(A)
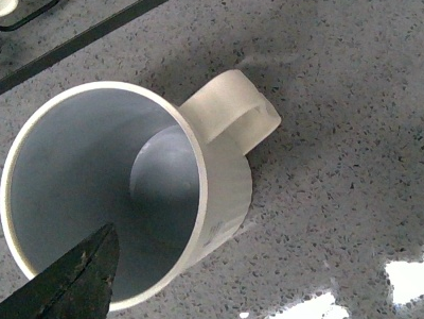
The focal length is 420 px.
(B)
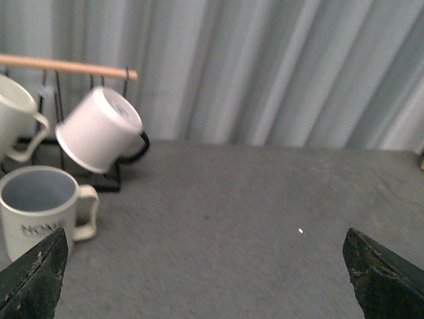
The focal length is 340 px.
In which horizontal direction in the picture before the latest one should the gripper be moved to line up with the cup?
left
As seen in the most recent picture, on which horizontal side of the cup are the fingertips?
right
